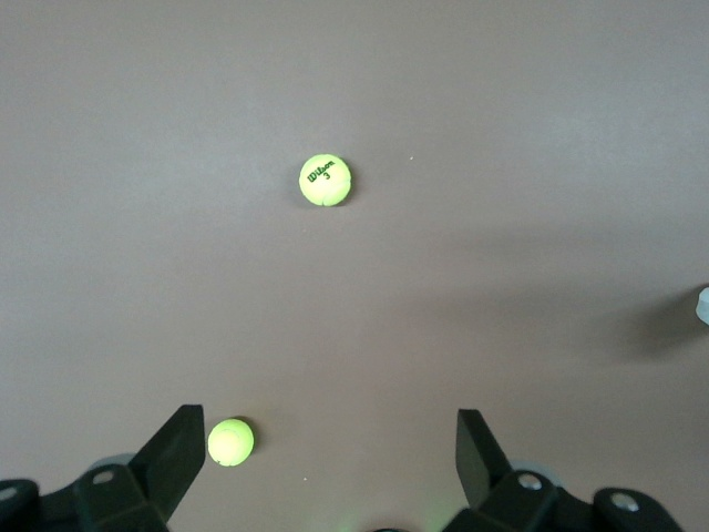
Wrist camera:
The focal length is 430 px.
What's the hand-relative offset to the tennis ball at [326, 177] in m? Format: JSON Count right and up and forward as positive. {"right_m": -0.031, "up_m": 0.147, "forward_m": 0.400}
